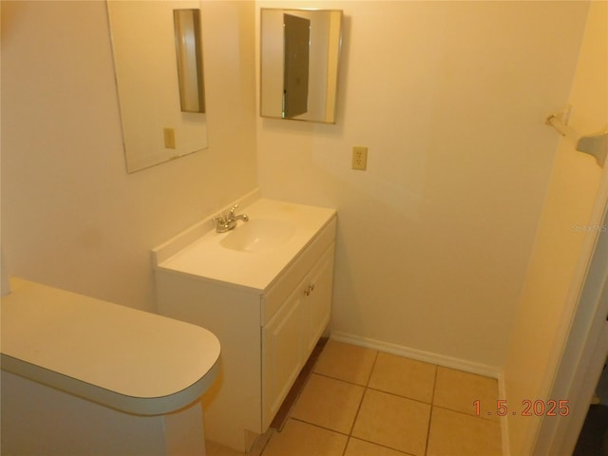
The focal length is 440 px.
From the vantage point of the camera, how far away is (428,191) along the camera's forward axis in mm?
2117

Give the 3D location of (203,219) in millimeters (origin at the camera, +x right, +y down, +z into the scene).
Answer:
(-442, -36, 1937)

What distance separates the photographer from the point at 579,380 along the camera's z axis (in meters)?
1.39

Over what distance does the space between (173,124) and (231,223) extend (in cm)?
53

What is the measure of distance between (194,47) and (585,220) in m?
1.49

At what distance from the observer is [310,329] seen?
211 cm

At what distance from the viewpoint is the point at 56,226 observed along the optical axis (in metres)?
1.23

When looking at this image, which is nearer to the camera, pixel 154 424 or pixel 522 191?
pixel 154 424

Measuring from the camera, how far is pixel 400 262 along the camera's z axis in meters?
2.30

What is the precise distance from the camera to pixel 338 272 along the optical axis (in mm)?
2439

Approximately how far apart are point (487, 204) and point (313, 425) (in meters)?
1.29

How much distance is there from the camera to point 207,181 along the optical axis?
192 cm

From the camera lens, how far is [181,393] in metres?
0.84

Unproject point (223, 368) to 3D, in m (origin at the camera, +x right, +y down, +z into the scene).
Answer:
(-0.31, 0.55, 1.72)

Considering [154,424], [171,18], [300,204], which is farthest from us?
[300,204]

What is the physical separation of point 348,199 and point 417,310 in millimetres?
710

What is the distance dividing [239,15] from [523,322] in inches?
74.3

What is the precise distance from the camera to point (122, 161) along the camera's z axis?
143 centimetres

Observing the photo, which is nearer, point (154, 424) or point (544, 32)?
point (154, 424)

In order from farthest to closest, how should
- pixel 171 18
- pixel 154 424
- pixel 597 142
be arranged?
pixel 171 18 → pixel 597 142 → pixel 154 424

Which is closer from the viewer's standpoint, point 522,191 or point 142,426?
point 142,426

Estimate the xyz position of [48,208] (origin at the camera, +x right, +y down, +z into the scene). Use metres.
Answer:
(-0.70, -0.05, 1.20)

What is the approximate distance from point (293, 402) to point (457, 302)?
0.98m
